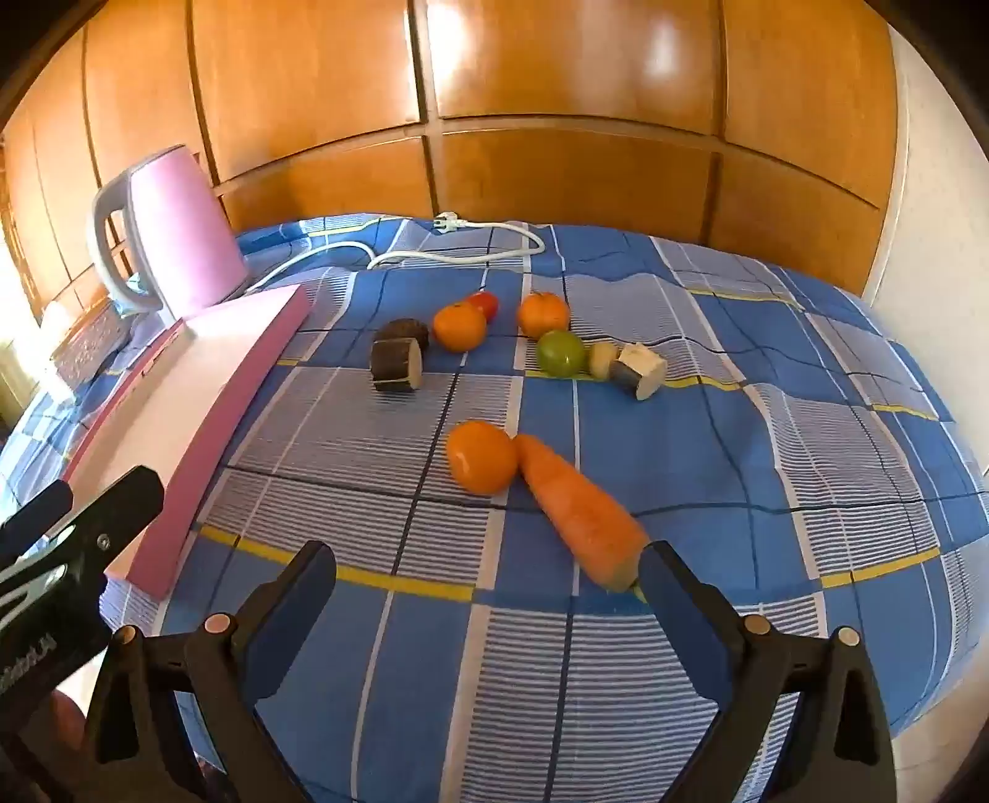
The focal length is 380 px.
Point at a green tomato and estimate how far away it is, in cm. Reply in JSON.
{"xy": [561, 353], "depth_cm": 23.7}
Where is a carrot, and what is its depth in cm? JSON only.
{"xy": [599, 530], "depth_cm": 14.2}
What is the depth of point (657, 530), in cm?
16.4
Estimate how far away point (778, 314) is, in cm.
32.3
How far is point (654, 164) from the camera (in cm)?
37.9
